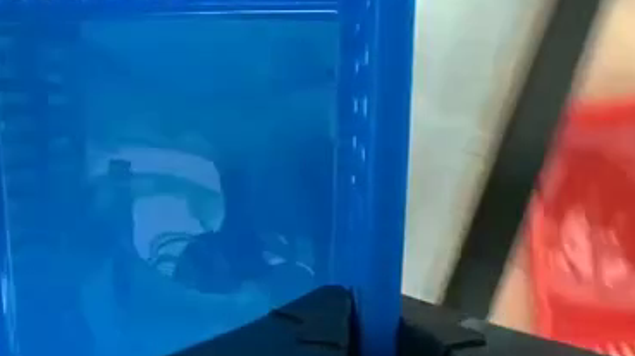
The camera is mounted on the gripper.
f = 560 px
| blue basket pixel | (377, 227) |
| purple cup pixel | no purple cup in this image |
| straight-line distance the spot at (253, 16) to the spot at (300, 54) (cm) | 2.1 |
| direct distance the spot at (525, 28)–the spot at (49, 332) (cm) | 26.1 |
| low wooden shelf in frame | false |
